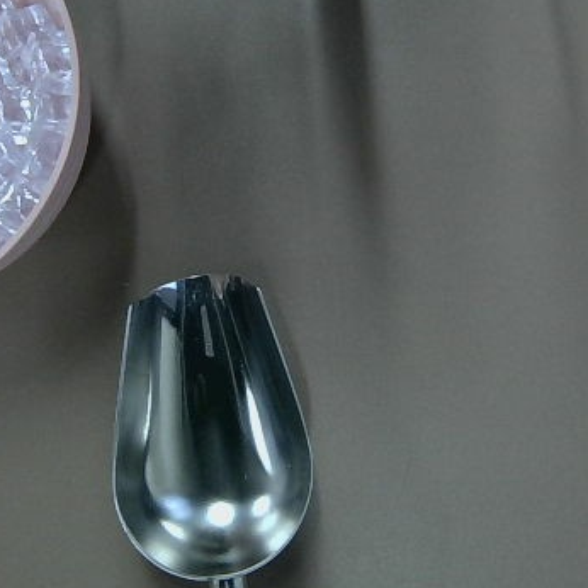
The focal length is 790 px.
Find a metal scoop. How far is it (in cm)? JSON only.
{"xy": [213, 463], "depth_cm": 38.9}
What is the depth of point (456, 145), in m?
0.417
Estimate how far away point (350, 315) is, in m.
0.415
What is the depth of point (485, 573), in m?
0.398
